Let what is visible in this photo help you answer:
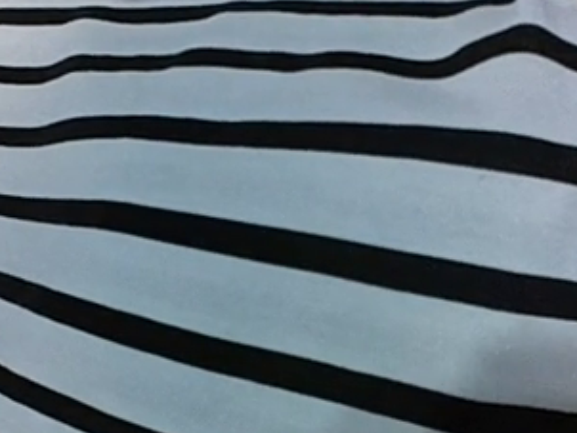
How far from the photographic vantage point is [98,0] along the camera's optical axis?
0.16 m

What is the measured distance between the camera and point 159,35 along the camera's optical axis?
148mm

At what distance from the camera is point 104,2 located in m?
0.16

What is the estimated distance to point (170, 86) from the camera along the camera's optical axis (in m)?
0.14

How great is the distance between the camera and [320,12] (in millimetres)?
130

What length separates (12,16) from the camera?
0.571 feet

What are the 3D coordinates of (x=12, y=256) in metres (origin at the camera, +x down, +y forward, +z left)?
(0.008, 0.138, 0.062)

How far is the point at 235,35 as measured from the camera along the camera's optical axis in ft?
0.45

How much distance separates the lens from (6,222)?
5.65 inches

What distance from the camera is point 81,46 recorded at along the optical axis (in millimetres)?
160
